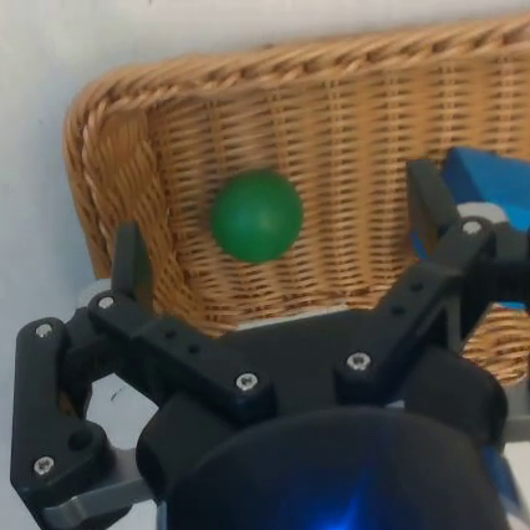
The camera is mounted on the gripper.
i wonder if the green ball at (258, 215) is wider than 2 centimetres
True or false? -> True
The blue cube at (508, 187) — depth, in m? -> Close to 0.334 metres.
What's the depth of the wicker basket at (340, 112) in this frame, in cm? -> It's roughly 35.0 centimetres from the lens.
